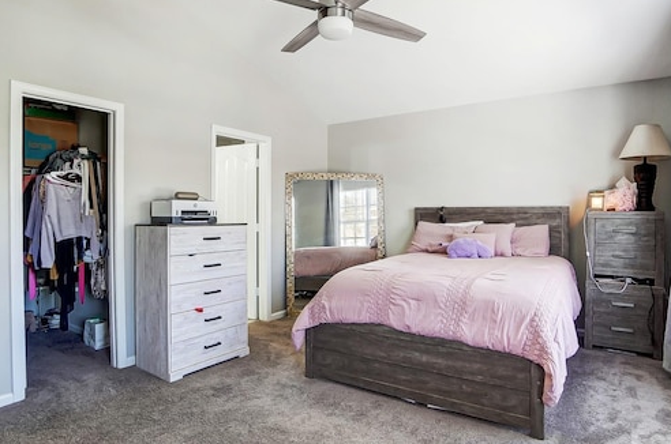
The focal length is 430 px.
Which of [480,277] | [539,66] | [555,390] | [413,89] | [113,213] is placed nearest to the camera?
[555,390]

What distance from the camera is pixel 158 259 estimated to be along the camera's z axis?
10.2ft

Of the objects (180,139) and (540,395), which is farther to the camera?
(180,139)

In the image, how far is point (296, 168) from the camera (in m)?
5.02

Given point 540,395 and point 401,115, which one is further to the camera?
point 401,115

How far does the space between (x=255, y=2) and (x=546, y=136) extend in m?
2.93

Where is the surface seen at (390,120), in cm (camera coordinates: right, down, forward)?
(65, -119, 509)

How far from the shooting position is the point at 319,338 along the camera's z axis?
2987 millimetres

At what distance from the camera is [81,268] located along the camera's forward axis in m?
3.77

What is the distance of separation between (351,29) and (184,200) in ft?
5.83

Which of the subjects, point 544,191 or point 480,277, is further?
point 544,191

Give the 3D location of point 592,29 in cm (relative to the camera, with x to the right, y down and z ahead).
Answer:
(196, -147, 331)

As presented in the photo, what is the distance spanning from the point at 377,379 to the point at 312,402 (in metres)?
0.42

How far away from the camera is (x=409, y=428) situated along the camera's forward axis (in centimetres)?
234

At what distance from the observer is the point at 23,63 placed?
2768 millimetres

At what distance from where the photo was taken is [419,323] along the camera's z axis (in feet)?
8.31

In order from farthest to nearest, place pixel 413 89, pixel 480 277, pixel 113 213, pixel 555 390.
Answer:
pixel 413 89
pixel 113 213
pixel 480 277
pixel 555 390

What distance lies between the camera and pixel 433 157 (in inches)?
190

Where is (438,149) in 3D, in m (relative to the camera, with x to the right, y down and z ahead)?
(1.14, -0.81, 4.79)

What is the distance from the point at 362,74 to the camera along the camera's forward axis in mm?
4409

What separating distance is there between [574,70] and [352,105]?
2250 millimetres

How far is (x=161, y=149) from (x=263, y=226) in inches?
55.3

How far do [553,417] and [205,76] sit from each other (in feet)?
12.1
